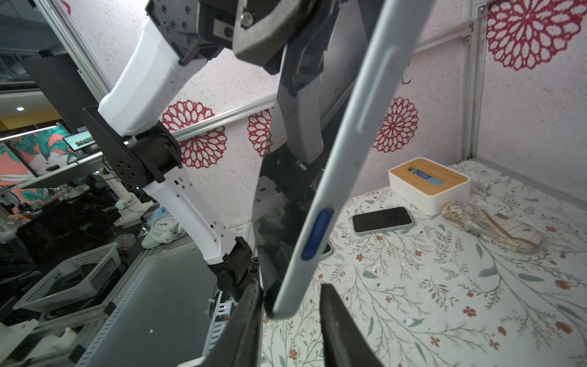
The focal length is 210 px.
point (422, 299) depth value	38 centimetres
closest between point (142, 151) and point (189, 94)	Point (142, 151)
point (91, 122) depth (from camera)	30 centimetres
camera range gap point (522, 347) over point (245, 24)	17 centimetres
